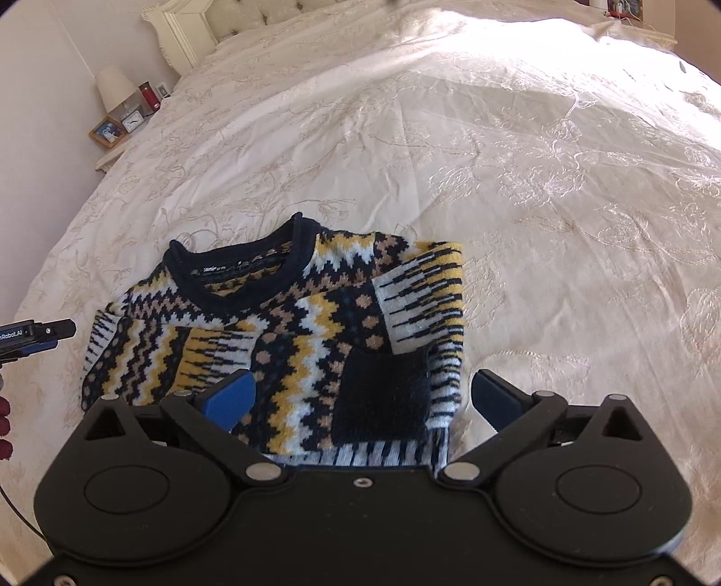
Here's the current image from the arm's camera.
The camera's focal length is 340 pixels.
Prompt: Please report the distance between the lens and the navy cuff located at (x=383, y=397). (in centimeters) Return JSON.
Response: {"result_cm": 21.4}

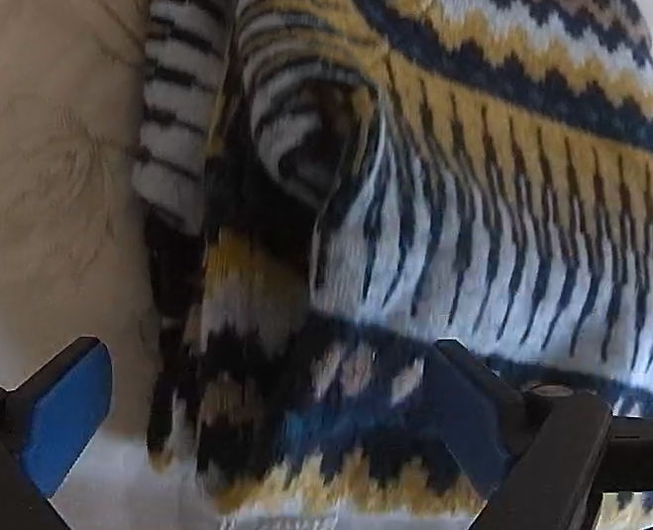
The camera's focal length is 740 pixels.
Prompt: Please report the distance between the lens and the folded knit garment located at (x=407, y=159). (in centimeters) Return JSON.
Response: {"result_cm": 17.4}

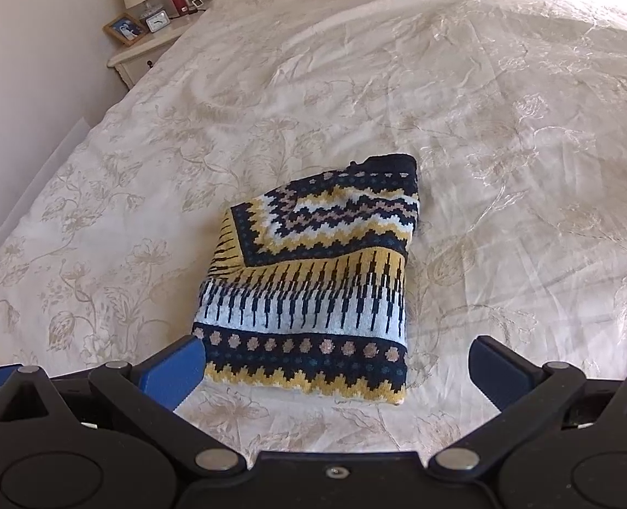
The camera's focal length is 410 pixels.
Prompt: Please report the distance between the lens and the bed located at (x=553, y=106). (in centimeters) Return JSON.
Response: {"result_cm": 43.2}

